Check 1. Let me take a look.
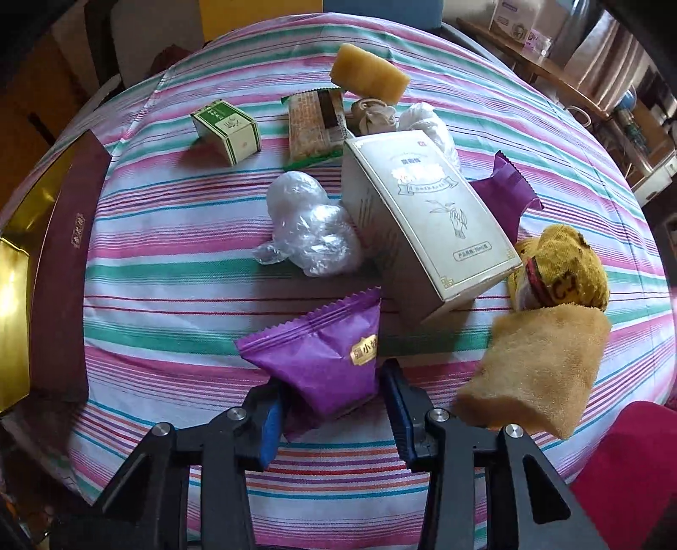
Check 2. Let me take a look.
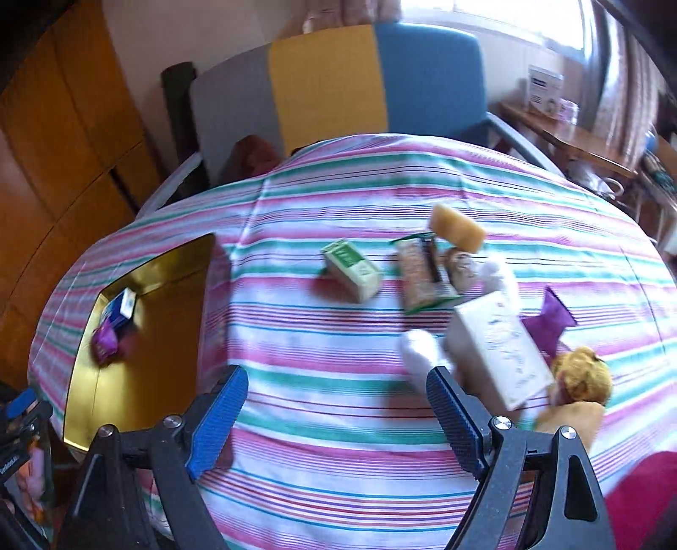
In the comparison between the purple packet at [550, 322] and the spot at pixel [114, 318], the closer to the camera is the purple packet at [550, 322].
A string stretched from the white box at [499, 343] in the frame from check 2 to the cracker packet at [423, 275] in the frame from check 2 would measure 11.1 cm.
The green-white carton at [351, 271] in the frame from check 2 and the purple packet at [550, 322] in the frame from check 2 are 21.7 cm apart.
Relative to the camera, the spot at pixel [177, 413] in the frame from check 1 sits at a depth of 11.8 cm.
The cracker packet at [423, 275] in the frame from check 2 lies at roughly 26.1 cm from the camera.
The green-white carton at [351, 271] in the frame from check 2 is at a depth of 26.9 cm.
